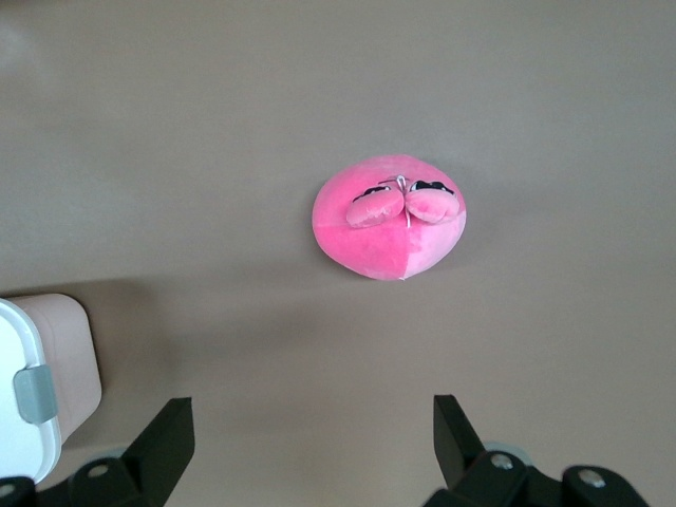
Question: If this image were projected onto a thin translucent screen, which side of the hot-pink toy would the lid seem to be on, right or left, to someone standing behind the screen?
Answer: right

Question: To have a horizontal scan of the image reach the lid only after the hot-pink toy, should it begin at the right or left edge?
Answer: right

